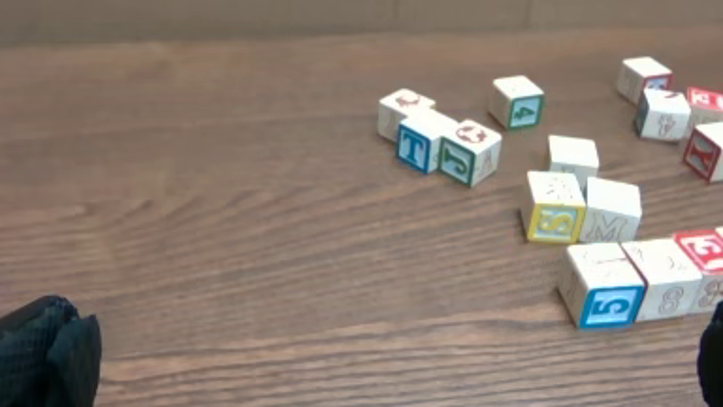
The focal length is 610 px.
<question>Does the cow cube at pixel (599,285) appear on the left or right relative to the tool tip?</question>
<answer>right</answer>
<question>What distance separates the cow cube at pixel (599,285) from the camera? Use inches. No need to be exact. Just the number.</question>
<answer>12</answer>
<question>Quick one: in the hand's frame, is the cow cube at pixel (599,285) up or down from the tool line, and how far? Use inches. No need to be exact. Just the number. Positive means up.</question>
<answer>-5</answer>
